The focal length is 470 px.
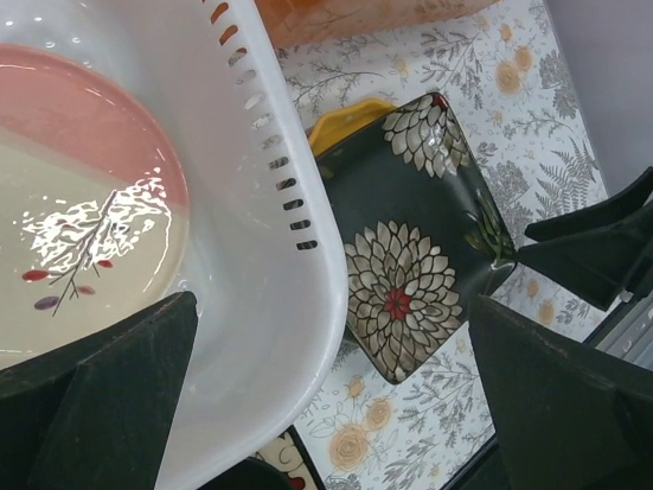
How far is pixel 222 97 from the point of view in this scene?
268 millimetres

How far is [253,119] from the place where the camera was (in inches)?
9.98

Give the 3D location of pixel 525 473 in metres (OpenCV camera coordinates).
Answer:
(0.045, 0.052, 0.104)

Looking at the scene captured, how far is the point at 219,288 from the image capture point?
1.166ft

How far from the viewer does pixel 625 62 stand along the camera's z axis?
0.57 metres

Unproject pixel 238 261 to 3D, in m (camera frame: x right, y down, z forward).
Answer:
(-0.063, 0.012, 0.336)

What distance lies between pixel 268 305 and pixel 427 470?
0.28 meters

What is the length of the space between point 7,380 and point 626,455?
0.10 metres

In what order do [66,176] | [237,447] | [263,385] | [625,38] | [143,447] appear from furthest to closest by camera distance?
[625,38] > [66,176] > [263,385] > [237,447] > [143,447]

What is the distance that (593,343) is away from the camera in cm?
60.0

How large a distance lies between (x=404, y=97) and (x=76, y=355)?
432 millimetres

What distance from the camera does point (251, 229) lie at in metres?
0.30

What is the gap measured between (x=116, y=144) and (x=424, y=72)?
1.019 feet

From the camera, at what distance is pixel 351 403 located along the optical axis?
0.43 meters

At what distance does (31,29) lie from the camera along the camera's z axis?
1.051 ft

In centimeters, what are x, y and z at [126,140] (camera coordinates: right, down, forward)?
(-14.4, -7.5, 33.5)

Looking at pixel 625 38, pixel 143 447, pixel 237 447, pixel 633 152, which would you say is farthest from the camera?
pixel 633 152

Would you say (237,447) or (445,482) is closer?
(237,447)

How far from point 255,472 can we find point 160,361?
25.3 centimetres

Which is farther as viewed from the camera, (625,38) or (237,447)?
(625,38)

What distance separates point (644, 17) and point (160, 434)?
2.199 ft

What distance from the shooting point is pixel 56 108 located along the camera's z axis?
0.32 meters

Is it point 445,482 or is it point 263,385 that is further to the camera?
point 445,482
